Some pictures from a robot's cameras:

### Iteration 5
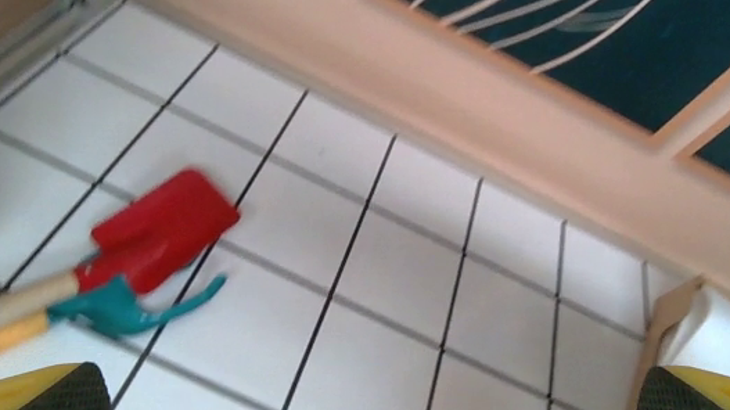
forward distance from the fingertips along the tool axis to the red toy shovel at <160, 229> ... 26.5 centimeters
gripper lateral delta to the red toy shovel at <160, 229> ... left: 14.9 centimeters

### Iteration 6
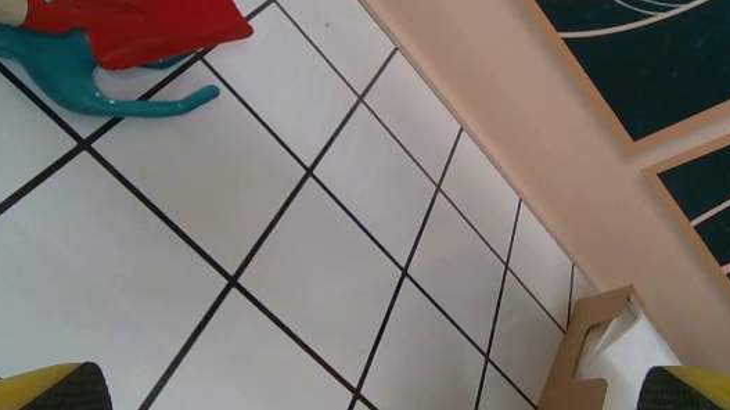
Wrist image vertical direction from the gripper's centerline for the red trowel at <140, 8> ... up

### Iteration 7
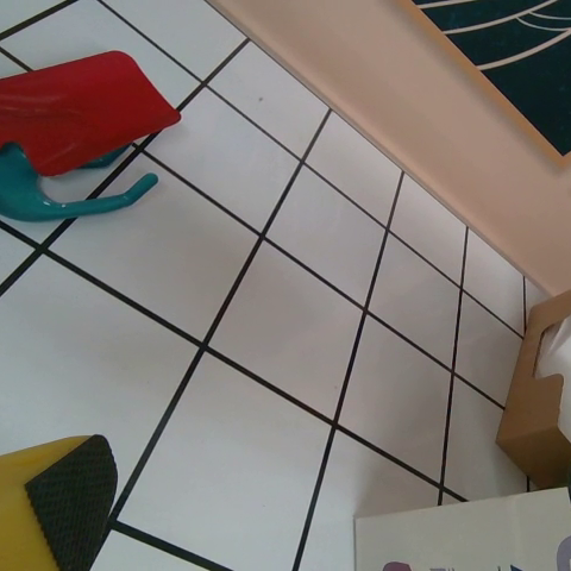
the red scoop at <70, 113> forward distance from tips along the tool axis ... 21.2 centimeters

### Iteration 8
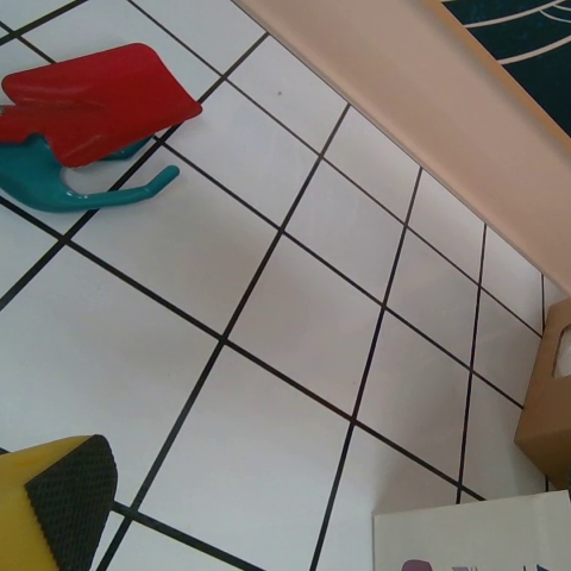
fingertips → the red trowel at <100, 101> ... 26.2 centimeters

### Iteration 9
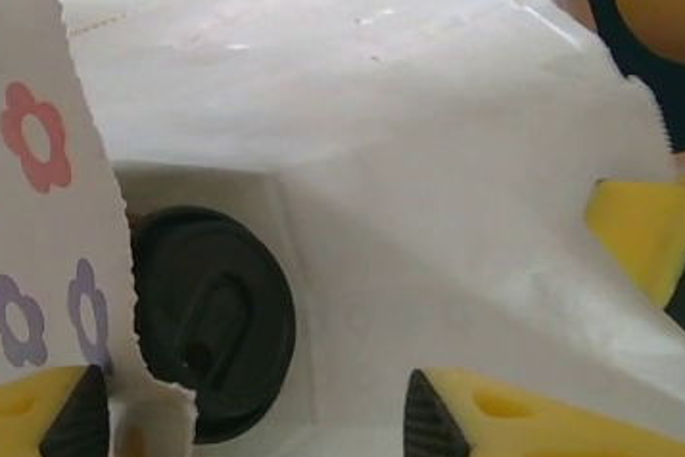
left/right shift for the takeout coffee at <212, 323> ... left: 1.5 centimeters
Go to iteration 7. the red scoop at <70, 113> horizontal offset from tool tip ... left: 15.3 centimeters
